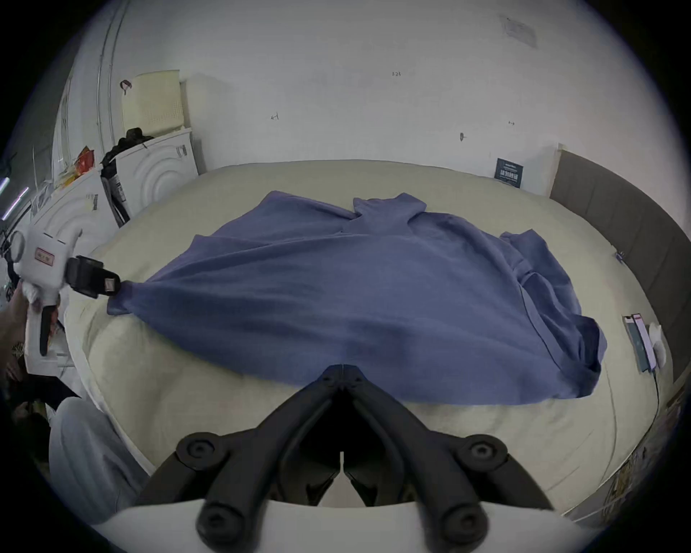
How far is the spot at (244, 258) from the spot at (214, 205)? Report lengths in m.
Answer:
approximately 0.387 m
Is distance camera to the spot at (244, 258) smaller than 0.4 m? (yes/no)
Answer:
yes
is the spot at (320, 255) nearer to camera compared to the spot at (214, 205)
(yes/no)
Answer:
yes
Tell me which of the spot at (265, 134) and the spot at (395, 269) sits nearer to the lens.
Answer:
the spot at (395, 269)
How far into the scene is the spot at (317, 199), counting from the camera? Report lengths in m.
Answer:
approximately 0.436 m
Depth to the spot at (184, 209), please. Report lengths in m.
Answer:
approximately 0.497 m
